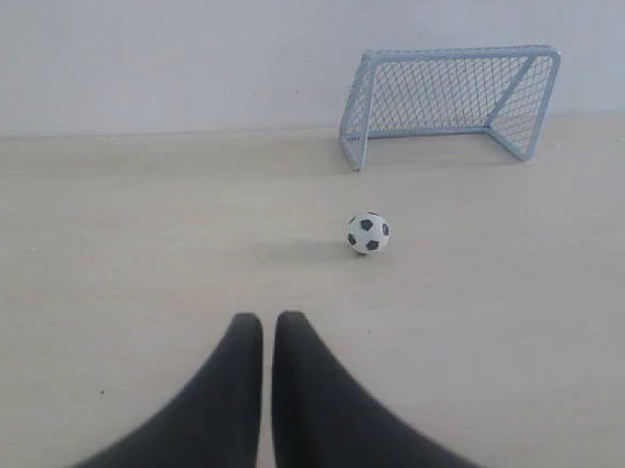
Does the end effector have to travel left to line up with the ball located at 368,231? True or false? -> false
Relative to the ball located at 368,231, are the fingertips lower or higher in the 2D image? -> lower
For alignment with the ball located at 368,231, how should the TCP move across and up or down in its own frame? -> 0.078 metres right; 0.081 metres down
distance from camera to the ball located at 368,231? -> around 0.440 metres
